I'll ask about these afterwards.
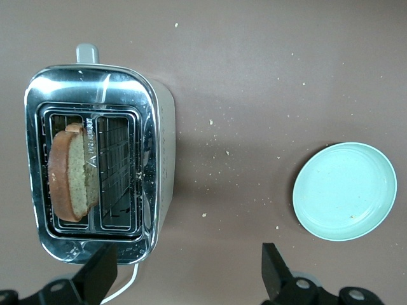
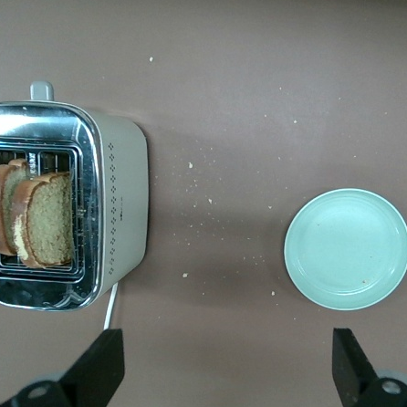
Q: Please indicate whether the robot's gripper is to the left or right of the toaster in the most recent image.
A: right
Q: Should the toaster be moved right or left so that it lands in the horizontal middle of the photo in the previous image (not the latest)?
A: right
